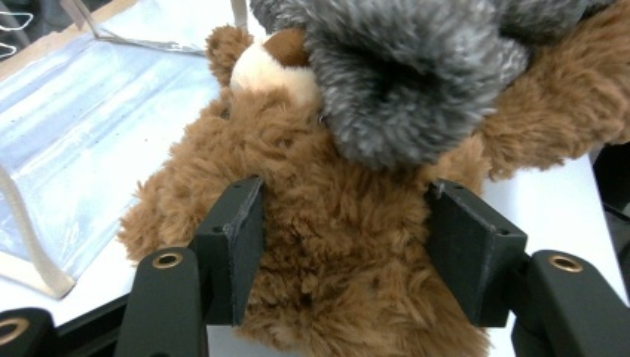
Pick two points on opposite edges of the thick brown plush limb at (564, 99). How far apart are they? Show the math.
Actual size ≈ 4.7 cm
Edges: (547, 48), (582, 154)
Size in pixels = √((582 − 547)² + (154 − 48)²) = 112 px
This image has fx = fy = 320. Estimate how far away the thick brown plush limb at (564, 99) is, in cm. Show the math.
Depth = focal length × actual size / size in pixels = 320 × 4.7 / 112 = 13.4 cm
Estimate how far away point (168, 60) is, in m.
0.33
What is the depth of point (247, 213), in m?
0.08
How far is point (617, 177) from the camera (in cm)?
42.4
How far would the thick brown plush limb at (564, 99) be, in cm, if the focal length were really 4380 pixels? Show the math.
Depth = focal length × actual size / size in pixels = 4380 × 4.7 / 112 = 183.8 cm
